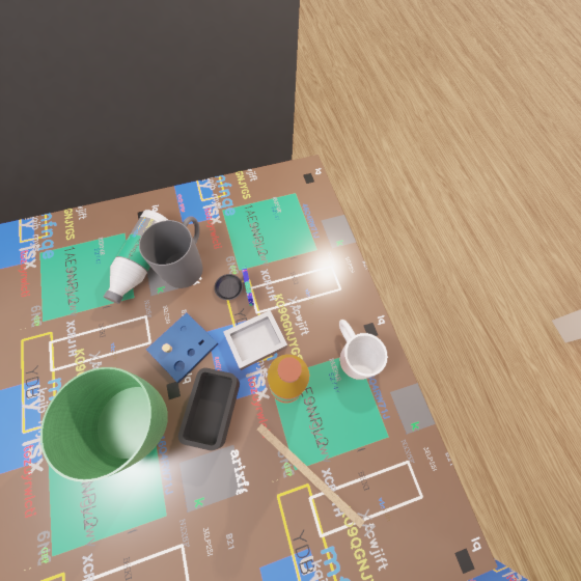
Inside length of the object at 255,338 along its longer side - 3.0in
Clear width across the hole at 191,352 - 0.6in
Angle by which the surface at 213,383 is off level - 1°
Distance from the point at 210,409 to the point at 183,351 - 4.5in
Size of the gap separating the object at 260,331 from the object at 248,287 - 1.2in
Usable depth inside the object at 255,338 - 0.7in
